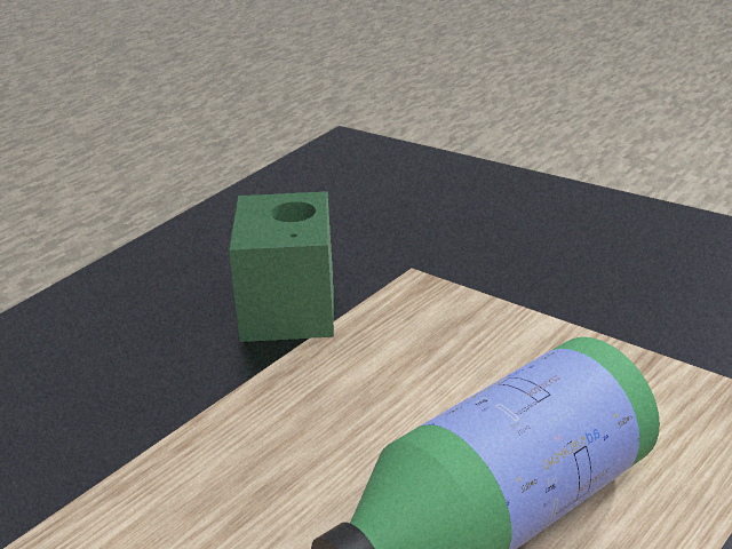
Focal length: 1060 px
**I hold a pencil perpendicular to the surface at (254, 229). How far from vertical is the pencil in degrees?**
0

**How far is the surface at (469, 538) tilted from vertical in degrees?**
14

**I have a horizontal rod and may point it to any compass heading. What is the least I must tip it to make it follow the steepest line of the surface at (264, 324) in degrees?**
90

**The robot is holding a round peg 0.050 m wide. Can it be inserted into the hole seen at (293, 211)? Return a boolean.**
false

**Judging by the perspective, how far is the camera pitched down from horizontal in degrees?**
30

